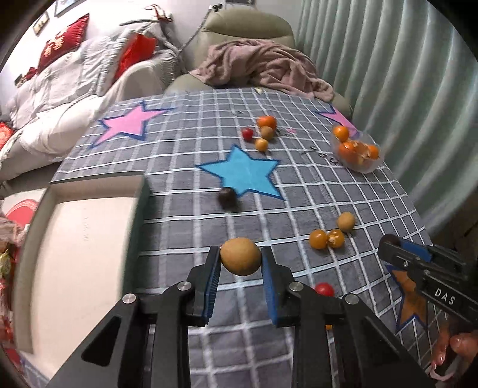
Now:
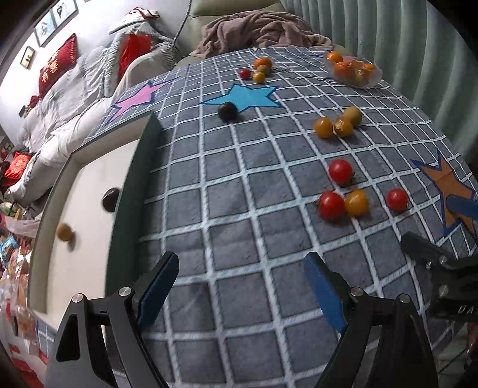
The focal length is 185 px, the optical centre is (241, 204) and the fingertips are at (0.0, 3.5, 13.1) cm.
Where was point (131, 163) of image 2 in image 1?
[124, 252]
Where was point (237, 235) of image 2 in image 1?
[231, 343]
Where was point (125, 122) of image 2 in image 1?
[111, 173]
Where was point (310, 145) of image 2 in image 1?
[302, 256]
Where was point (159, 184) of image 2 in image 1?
[151, 277]
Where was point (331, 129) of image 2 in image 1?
[324, 240]
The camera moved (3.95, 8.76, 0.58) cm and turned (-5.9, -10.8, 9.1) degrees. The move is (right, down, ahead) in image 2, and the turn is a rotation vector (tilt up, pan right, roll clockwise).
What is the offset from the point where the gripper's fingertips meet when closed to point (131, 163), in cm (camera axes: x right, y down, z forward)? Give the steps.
In image 1: (124, 252)
Lens distortion: too large to triangulate
Depth by eye ≈ 15.9 cm
Right of the camera ≈ -11.0 cm
Down from the camera ≈ -4.1 cm
From the fingertips = (right, down, depth) − fingertips = (-11.0, -4.1, 15.9) − (0.0, 3.5, 13.1) = (-11.0, -7.6, 2.8) cm
If I closed now, would that point be between the fingertips? no
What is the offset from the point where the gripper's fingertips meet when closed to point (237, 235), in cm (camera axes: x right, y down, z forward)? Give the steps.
In image 1: (231, 343)
Lens distortion: too large to triangulate
Depth by eye ≈ 13.8 cm
Right of the camera = (x − centre x) × depth / focal length = (237 − 241) × 13.8 / 185 = -0.3 cm
Down from the camera = (y − centre y) × depth / focal length = (235 − 204) × 13.8 / 185 = 2.3 cm
From the fingertips = (right, down, depth) − fingertips = (-0.3, 2.3, 13.8) − (0.0, 3.5, 13.1) = (-0.3, -1.2, 0.7) cm
If I closed now, would that point be between the fingertips? maybe
